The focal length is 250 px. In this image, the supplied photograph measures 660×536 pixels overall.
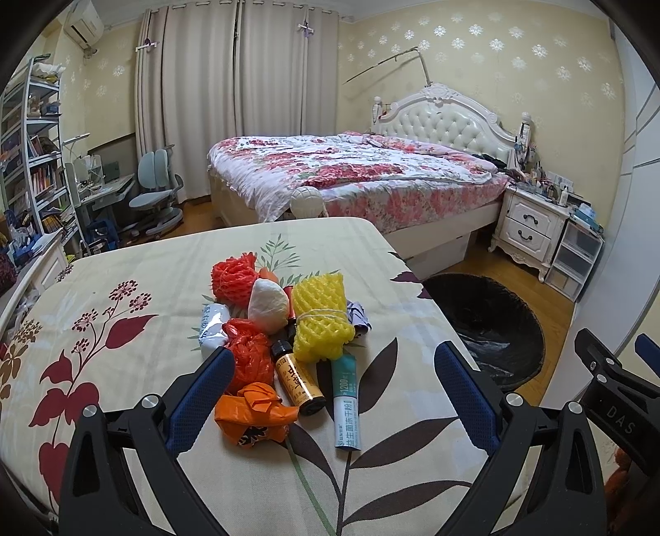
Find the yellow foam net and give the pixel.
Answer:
(321, 316)

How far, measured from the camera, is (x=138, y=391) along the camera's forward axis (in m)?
0.173

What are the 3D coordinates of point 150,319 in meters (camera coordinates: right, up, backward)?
(-0.225, -0.053, -0.253)

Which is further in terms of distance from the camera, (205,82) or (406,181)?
(205,82)

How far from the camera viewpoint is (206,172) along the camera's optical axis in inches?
96.04

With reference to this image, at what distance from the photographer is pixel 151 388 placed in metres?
0.179

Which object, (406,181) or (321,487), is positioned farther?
(406,181)

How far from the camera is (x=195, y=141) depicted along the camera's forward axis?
2.172 meters

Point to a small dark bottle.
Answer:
(292,326)

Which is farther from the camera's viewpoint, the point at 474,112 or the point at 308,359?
the point at 474,112

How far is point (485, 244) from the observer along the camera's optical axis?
1.783 m

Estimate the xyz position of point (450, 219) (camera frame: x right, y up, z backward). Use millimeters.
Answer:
(619, 299, -1194)

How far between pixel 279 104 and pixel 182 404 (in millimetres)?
3238

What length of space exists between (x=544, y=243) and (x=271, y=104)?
119.84 inches

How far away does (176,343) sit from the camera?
0.750 ft

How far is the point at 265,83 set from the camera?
2.219m

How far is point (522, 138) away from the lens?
1377 mm

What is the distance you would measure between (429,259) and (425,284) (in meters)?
0.969

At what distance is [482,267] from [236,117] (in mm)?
2828
